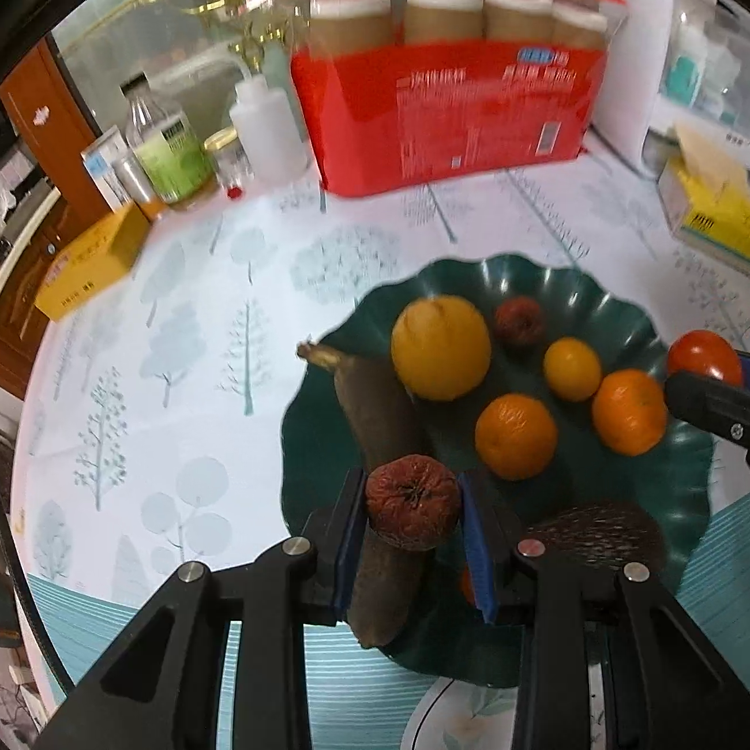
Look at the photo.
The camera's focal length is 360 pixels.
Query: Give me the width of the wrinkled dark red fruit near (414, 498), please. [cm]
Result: About 2.9 cm, judging by the image.
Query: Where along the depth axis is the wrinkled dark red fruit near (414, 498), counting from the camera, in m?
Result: Close to 0.103 m.
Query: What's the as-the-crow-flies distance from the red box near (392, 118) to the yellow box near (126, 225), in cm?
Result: About 33.2 cm.
